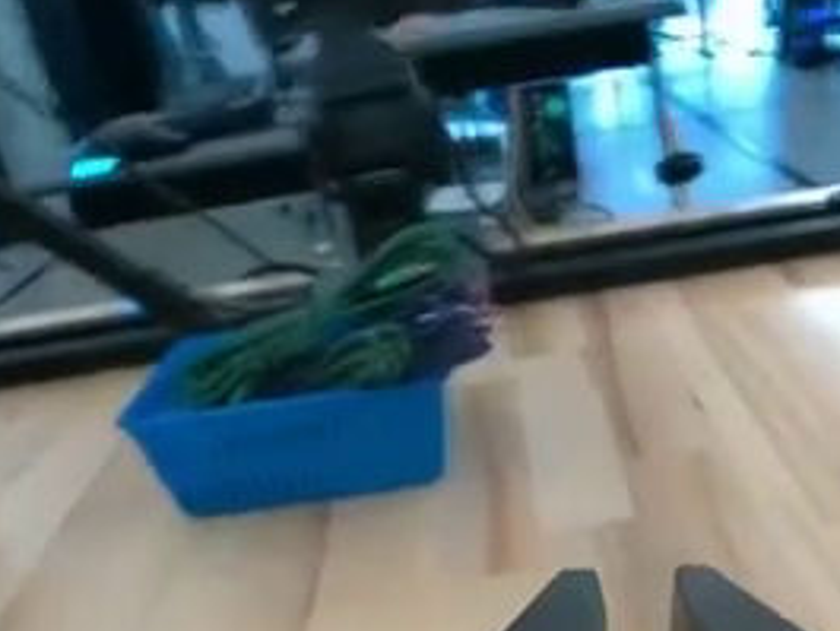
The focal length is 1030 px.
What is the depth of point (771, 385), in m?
0.538
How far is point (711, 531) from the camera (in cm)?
41.8
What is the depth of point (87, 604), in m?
0.434
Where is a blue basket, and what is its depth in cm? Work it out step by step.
Position in the image: (321, 445)
Opposite edges: (122, 426), (445, 426)
Span in pixels = 445 - 122 = 323 px
Actual span ≈ 14.2 cm
Depth = focal length · actual span / span in pixels = 1030 · 14.2 / 323 = 45.3 cm
